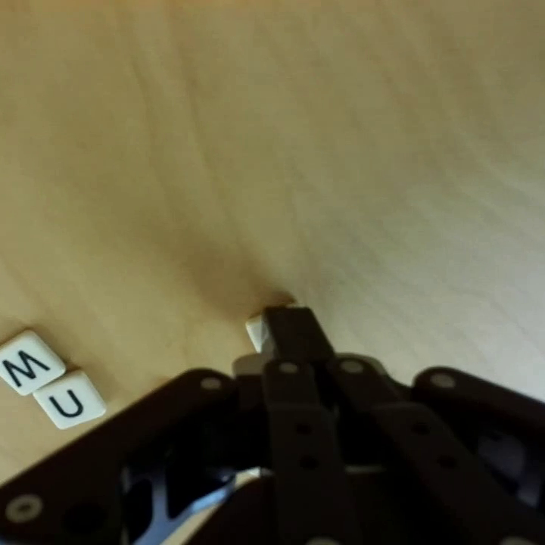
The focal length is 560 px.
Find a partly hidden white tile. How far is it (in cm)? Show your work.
Location: (24, 362)
Edges: (8, 342), (43, 385)
Size in pixels = sqrt((43 - 8)^2 + (385 - 342)^2) = 55 px
Actual size ≈ 1.9 cm
Distance from the camera = focal length * actual size / size in pixels = 560 * 1.9 / 55 = 19.3 cm
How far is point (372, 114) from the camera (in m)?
0.146
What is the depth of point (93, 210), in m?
0.158
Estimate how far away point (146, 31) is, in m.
0.136
